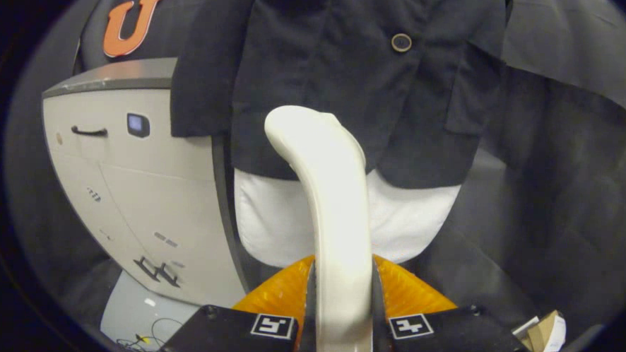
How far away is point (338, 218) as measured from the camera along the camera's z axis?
0.113 meters

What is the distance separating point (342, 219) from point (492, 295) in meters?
1.043

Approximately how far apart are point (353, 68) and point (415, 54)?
0.083 meters

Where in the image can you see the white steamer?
(330, 206)

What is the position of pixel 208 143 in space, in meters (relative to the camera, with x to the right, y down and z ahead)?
(-0.143, -0.047, 0.282)

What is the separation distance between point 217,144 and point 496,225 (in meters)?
0.972

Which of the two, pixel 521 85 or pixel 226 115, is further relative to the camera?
pixel 521 85

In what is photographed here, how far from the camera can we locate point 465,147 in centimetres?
28.4

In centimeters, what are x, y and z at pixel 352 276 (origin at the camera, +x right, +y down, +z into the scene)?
(1.7, 5.6, 9.9)

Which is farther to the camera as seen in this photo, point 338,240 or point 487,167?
point 487,167

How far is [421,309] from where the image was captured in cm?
7.2

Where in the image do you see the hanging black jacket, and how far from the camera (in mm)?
(348, 36), 198 mm

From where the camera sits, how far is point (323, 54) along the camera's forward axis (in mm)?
208

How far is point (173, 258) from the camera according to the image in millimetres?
440

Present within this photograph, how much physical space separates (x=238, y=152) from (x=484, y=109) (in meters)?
0.351

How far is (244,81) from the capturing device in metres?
0.222

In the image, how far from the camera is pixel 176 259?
0.441 m

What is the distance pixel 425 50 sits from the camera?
0.213m

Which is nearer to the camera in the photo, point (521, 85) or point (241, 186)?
point (241, 186)
